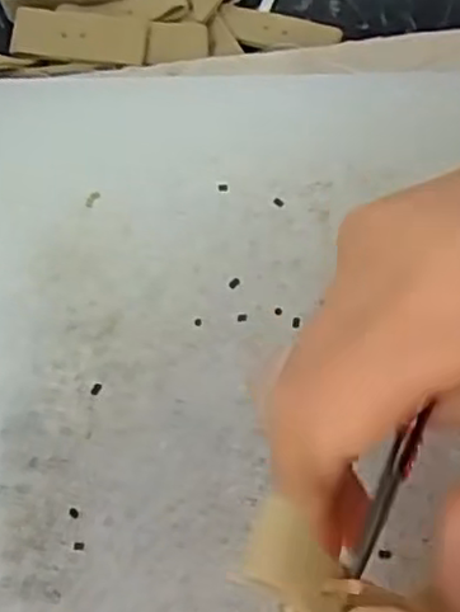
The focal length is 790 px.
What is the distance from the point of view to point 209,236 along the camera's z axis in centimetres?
28.8

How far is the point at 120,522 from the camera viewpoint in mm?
247

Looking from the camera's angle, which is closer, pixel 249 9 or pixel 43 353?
pixel 43 353

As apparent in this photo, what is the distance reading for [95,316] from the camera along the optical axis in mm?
273

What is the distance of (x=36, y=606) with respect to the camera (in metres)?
0.236

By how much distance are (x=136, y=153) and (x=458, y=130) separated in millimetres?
124

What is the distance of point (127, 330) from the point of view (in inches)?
10.70

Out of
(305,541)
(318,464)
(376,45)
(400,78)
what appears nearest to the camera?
(305,541)

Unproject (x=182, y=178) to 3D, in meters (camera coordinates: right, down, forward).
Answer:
(-0.018, -0.048, 0.298)

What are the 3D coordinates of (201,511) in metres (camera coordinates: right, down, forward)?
(-0.009, 0.065, 0.250)

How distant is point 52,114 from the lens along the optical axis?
0.306 metres

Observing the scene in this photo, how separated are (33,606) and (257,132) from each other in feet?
0.611

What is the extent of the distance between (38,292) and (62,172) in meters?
0.050

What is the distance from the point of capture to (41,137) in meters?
0.301

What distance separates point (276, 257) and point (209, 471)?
3.22 inches

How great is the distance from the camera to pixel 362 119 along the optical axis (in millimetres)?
312

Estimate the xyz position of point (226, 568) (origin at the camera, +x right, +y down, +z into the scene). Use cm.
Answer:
(-0.1, 8.1, 24.4)

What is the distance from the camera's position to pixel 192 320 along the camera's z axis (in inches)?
10.83

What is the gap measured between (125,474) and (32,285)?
7.6 centimetres

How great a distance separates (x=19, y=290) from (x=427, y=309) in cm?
16.6

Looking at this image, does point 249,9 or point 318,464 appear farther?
point 249,9

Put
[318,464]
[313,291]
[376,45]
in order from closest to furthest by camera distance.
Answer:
1. [318,464]
2. [313,291]
3. [376,45]

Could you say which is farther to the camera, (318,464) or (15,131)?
(15,131)
